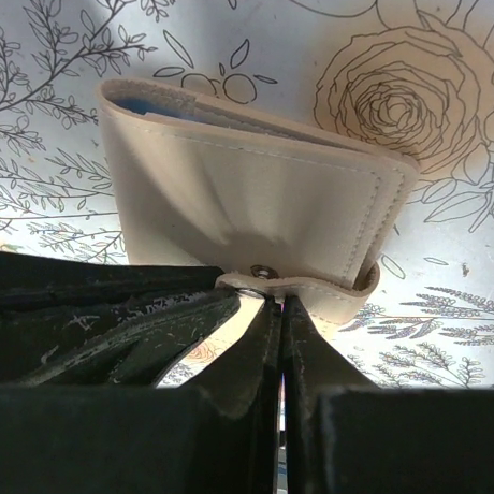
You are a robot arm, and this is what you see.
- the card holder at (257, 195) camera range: 4.6 inches.
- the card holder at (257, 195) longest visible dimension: 3.0 inches.
